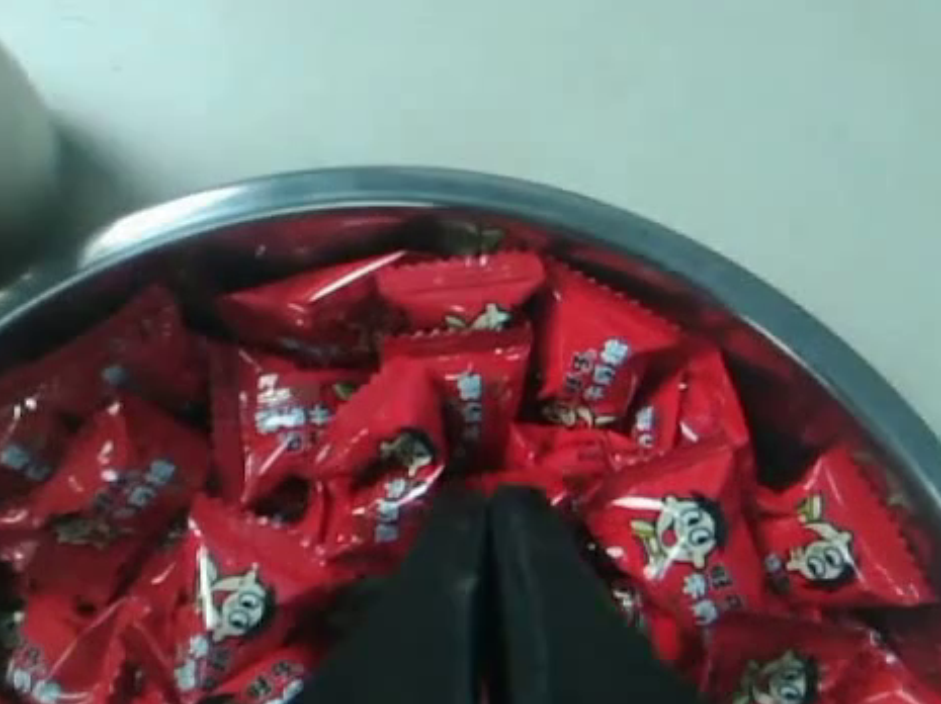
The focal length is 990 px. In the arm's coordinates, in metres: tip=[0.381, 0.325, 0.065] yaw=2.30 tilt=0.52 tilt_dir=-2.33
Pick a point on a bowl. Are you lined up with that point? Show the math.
Bowl: at (247, 233)
Going straight down, the gripper lands at: (501, 514)
Offset right in the image ≈ -0.047 m
Offset up in the image ≈ 0.051 m
Image right, in the arm's axes = (cos(yaw), sin(yaw)) = (cos(2.30), sin(2.30)) = (-0.666, 0.746)
Image up, in the arm's axes = (-sin(yaw), cos(yaw)) = (-0.746, -0.666)
Move = offset right × image right + offset up × image up = -0.047 × (-0.666, 0.746) + 0.051 × (-0.746, -0.666) = (-0.007, -0.069) m
Goal = tip + move = (0.381, 0.325) + (-0.007, -0.069) = (0.374, 0.256) m
Distance to move = √((-0.007)² + (-0.069)²) = 0.069 m
Lined up (within 0.02 m)? 0.069 ≥ 0.02, so no
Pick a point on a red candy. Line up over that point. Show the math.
Red candy: at (836, 553)
Going straight down, the gripper lands at: (501, 514)
Offset right in the image ≈ 0.061 m
Offset up in the image ≈ -0.004 m
Image right, in the arm's axes = (cos(yaw), sin(yaw)) = (cos(2.30), sin(2.30)) = (-0.666, 0.746)
Image up, in the arm's axes = (-sin(yaw), cos(yaw)) = (-0.746, -0.666)
Move = offset right × image right + offset up × image up = 0.061 × (-0.666, 0.746) + (-0.004) × (-0.746, -0.666) = (-0.038, 0.048) m
Goal = tip + move = (0.381, 0.325) + (-0.038, 0.048) = (0.343, 0.373) m
Distance to move = √((-0.038)² + 0.048²) = 0.061 m
Lined up before moving (within 0.02 m)? 0.061 ≥ 0.02, so no
